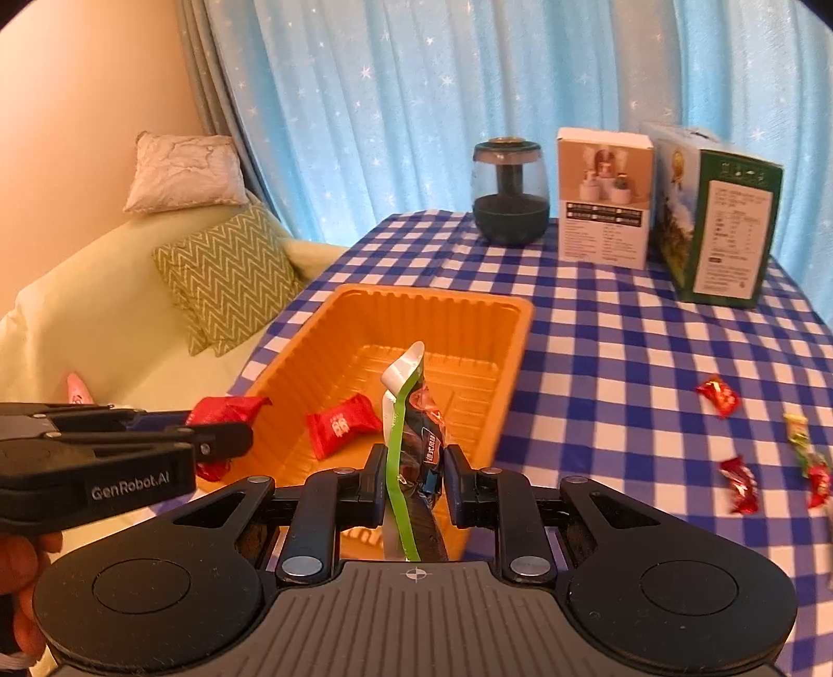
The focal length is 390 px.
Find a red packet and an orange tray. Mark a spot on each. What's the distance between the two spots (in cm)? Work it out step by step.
Red packet: pixel (331, 428), depth ≈ 33.2 cm
Orange tray: pixel (363, 327), depth ≈ 43.7 cm
Offset across the image ≈ 9.8 cm
Depth offset = 43.7 - 33.2 = 10.5 cm
Total distance = √(offset across the image² + depth offset²) = √(9.8² + 10.5²) = 14.4 cm
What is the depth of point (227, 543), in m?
0.060
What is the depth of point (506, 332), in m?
0.375
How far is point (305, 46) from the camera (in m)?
0.849
